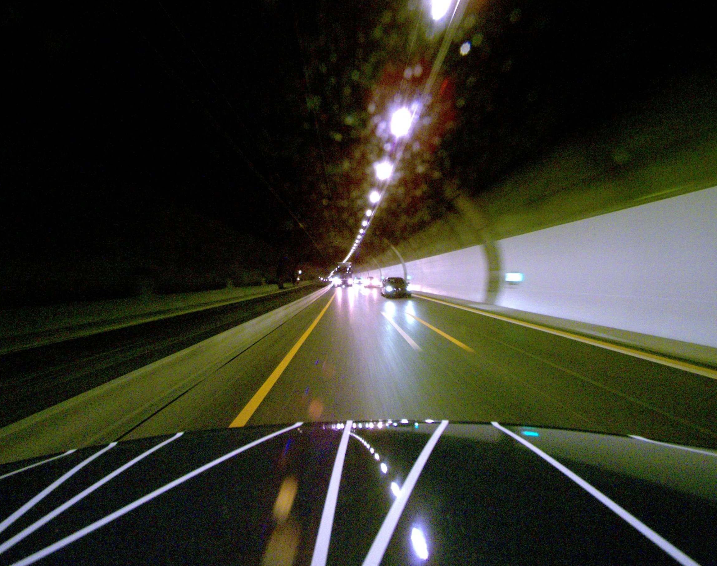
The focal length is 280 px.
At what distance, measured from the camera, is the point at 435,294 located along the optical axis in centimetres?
2223

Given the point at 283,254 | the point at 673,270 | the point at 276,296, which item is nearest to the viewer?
the point at 673,270

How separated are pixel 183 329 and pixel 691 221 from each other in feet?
44.7

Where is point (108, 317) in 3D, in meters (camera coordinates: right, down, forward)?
(-9.90, 1.35, 10.93)

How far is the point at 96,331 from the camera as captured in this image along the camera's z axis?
30.6 feet

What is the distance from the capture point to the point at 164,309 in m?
14.2

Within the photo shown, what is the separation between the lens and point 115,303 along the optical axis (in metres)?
11.4

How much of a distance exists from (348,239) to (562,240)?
129 ft

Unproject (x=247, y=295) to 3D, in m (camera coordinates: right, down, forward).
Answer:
(-10.41, 1.13, 26.30)

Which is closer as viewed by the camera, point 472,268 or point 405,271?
point 472,268

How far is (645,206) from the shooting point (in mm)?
6536

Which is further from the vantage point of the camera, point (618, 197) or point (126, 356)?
point (618, 197)

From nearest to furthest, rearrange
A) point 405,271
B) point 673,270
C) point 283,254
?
1. point 673,270
2. point 405,271
3. point 283,254

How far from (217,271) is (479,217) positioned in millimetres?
18103

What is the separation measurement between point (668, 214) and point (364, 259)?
60977 mm

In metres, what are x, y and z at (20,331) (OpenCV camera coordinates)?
(-9.83, 1.40, 7.95)

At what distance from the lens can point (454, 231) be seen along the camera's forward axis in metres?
16.6

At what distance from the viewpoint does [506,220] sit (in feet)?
37.8

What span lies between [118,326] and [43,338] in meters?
2.13

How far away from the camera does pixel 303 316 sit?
1233 centimetres

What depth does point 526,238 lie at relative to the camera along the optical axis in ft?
35.8

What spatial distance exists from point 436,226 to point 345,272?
2925cm

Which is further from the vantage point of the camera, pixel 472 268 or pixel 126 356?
pixel 472 268
